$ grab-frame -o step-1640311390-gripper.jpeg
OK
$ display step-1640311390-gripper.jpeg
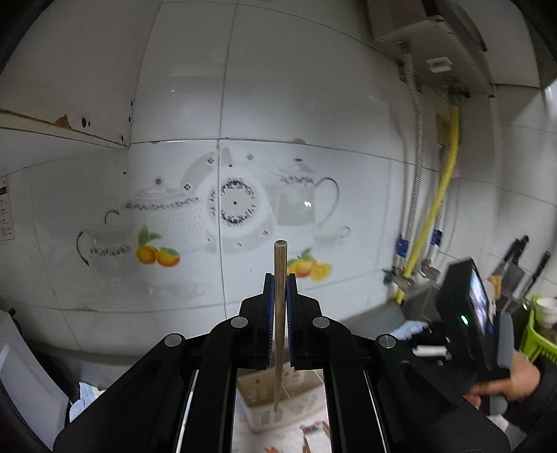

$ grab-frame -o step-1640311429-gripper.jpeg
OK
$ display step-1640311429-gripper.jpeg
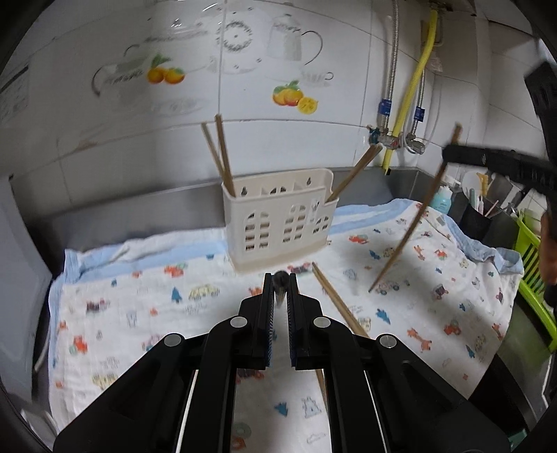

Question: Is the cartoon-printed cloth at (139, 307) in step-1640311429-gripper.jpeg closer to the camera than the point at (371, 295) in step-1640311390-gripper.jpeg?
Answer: yes

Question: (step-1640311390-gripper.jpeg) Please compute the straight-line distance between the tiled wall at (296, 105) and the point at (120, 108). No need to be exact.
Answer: about 10 in

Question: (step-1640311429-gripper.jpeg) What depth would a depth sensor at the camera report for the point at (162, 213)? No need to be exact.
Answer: about 14 in

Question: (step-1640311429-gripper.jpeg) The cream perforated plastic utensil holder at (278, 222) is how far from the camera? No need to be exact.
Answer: about 13 in

